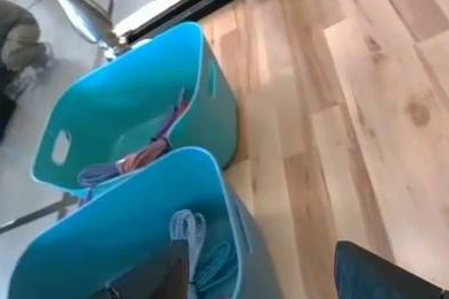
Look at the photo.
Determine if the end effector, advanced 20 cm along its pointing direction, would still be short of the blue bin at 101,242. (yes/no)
Yes
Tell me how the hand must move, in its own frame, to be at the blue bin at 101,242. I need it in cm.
16.2 cm left / 14.0 cm down / 29.7 cm forward
